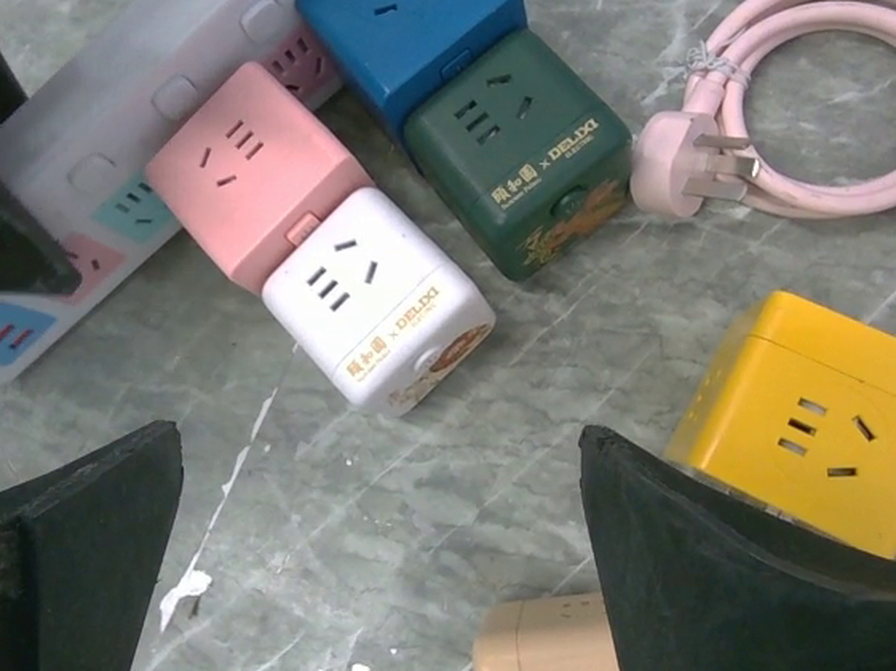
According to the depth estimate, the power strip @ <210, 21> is 23.3 cm from the camera.
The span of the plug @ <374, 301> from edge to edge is 6.8 cm.
